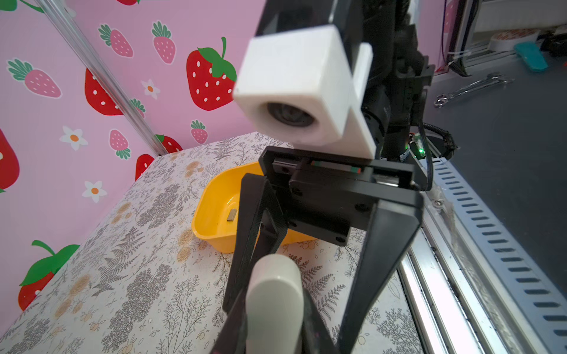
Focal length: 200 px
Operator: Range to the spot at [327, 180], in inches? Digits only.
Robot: 5
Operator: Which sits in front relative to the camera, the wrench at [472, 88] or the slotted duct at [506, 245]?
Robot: slotted duct
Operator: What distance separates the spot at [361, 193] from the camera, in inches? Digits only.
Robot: 4
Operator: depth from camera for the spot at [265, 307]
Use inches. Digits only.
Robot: 3
